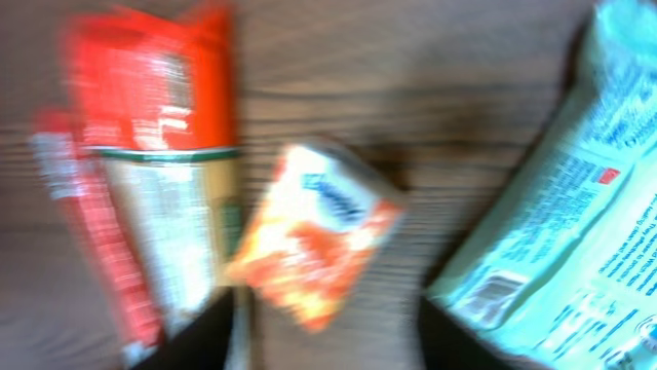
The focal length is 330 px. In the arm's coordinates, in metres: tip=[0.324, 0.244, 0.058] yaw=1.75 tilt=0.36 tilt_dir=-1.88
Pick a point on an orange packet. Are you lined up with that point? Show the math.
Orange packet: pixel (312, 242)
Going straight down, the gripper lands at: (358, 246)
Gap right in the picture ≈ -0.019 m
Gap up in the picture ≈ -0.001 m
Picture right, in the arm's axes = (cos(yaw), sin(yaw)) = (cos(1.75), sin(1.75)) = (-0.178, 0.984)
Picture up, in the arm's axes = (-sin(yaw), cos(yaw)) = (-0.984, -0.178)
Move = gap right × picture right + gap up × picture up = -0.019 × (-0.178, 0.984) + (-0.001) × (-0.984, -0.178) = (0.004, -0.019) m
New position = tip + move = (0.324, 0.244) + (0.004, -0.019) = (0.328, 0.225) m
Distance to move = √(0.004² + (-0.019)²) = 0.019 m
Lined up (within 0.02 m)? 0.019 < 0.02, so yes
